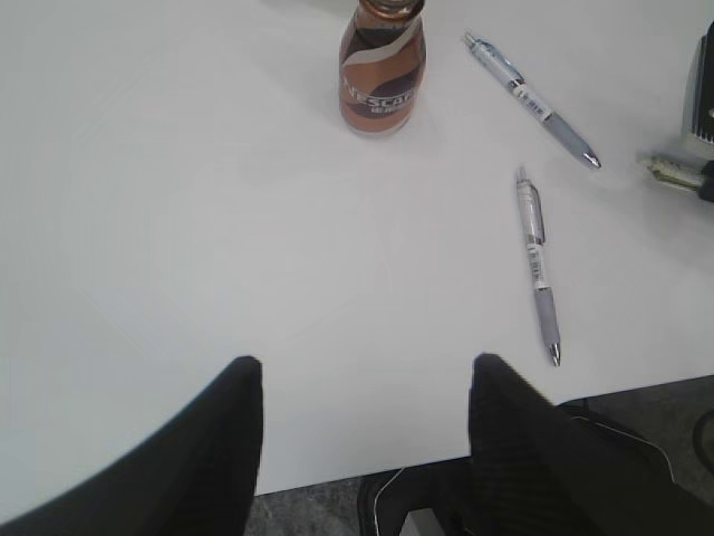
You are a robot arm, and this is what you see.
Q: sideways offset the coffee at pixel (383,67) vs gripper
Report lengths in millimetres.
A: 11 mm to the right
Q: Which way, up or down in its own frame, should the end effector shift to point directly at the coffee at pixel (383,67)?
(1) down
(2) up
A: 2
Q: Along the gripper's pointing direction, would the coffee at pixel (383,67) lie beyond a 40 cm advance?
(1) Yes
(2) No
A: 2
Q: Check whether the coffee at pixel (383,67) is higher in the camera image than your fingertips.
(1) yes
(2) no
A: 1
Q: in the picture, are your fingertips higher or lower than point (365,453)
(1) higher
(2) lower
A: 1
